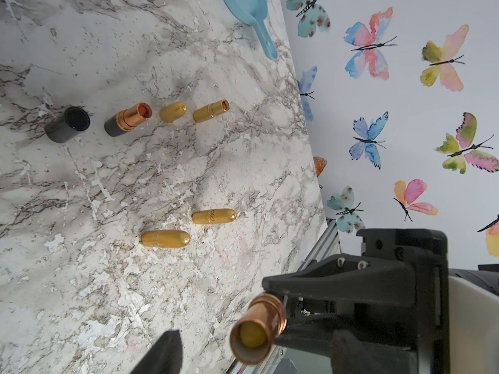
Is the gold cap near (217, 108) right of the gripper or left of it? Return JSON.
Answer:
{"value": "left"}
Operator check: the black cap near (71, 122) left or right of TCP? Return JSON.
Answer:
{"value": "left"}
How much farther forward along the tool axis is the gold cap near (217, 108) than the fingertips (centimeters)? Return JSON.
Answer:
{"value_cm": 30.6}
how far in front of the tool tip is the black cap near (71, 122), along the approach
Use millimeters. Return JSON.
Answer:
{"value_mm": 154}
